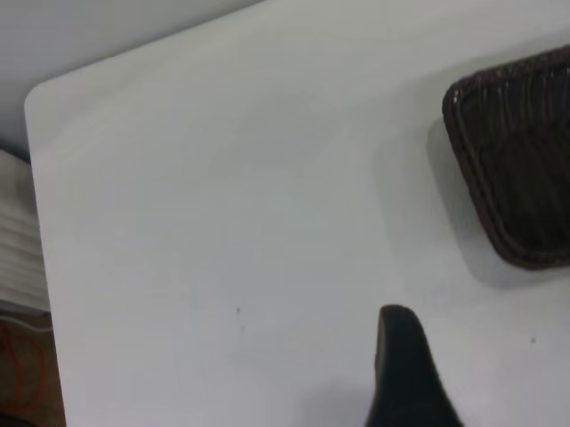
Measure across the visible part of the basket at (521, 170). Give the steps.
True size ≈ 18.1 cm
Edges: (505, 64), (505, 261)
Size in pixels = 261 − 64 = 197 px
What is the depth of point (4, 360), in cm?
138.0
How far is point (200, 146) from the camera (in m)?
0.650
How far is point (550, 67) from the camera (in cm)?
50.3
